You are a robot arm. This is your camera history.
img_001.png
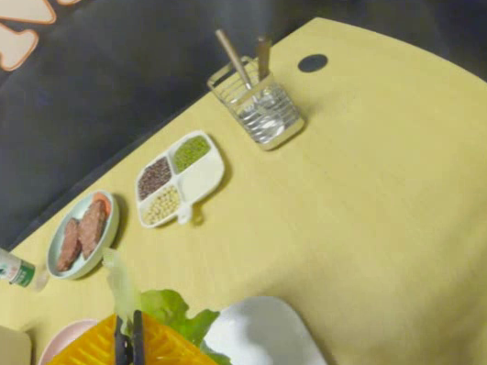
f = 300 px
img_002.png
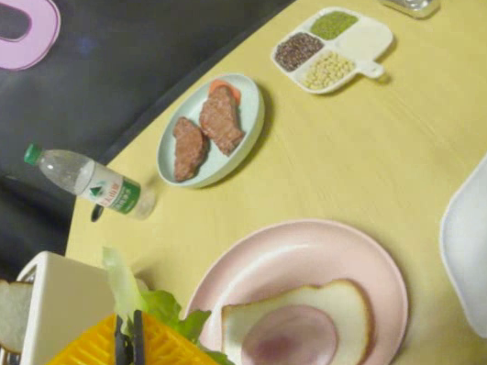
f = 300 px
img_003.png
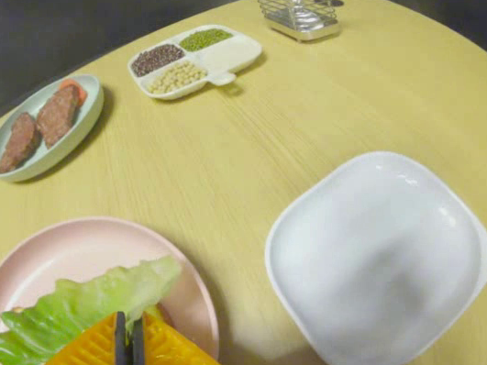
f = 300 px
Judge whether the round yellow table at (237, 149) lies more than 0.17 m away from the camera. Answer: yes
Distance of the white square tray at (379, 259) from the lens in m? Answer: 0.177 m
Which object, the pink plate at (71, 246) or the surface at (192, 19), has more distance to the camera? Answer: the surface at (192, 19)
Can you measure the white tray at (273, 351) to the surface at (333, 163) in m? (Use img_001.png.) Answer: 0.245 m
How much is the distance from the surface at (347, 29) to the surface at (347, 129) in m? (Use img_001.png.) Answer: 0.334 m
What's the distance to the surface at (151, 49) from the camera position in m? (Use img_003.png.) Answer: 0.424 m
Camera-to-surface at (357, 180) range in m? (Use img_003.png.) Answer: 0.219 m
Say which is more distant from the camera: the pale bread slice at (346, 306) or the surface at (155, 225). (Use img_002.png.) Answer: the surface at (155, 225)
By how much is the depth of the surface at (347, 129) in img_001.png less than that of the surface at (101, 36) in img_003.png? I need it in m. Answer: 0.163 m
